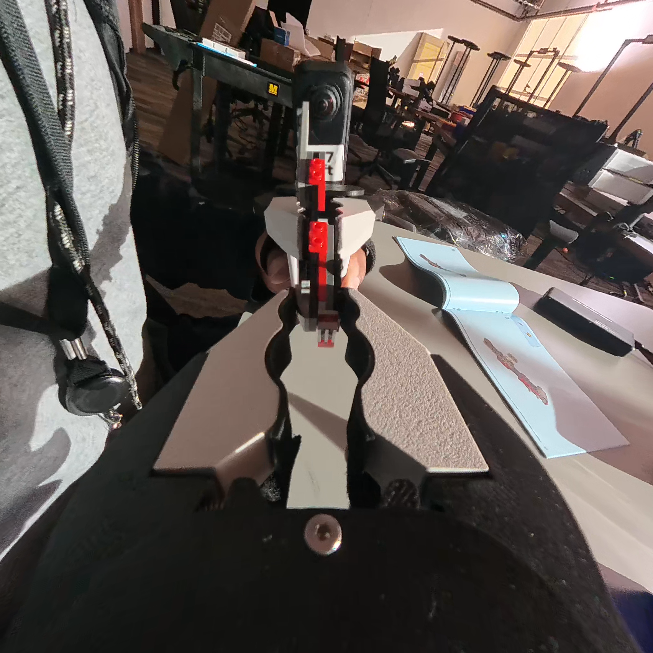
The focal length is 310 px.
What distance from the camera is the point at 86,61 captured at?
15.5cm

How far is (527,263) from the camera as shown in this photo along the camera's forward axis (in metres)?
1.141

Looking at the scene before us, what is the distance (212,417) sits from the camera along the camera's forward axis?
0.242ft

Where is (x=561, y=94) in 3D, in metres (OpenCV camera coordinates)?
(3.556, -3.511, 4.635)

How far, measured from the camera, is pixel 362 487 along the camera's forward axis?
8.30 inches

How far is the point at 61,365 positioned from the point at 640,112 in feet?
20.468

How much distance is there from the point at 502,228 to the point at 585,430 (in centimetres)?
97.8

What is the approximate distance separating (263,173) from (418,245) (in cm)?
235.4

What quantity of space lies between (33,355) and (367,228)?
0.179 meters

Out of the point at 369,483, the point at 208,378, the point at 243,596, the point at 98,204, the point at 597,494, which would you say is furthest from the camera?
the point at 597,494

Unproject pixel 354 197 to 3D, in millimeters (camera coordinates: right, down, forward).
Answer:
(21, -97, 229)

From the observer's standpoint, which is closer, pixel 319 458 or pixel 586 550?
pixel 586 550

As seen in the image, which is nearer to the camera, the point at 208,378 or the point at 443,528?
the point at 443,528

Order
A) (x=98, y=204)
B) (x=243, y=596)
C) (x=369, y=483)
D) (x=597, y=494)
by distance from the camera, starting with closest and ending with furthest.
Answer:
(x=243, y=596), (x=98, y=204), (x=369, y=483), (x=597, y=494)

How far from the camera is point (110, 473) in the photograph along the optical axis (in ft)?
0.204

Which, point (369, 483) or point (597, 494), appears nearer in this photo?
point (369, 483)

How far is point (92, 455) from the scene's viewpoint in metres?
0.199

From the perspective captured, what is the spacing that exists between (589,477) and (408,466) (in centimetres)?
31.4

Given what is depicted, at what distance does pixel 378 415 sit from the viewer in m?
0.076

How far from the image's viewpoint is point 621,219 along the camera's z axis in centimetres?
108.5

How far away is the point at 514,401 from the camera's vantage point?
0.315 m

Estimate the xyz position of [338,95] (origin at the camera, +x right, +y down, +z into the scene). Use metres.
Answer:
(0.009, -0.169, 0.223)

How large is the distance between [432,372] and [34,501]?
21.7cm
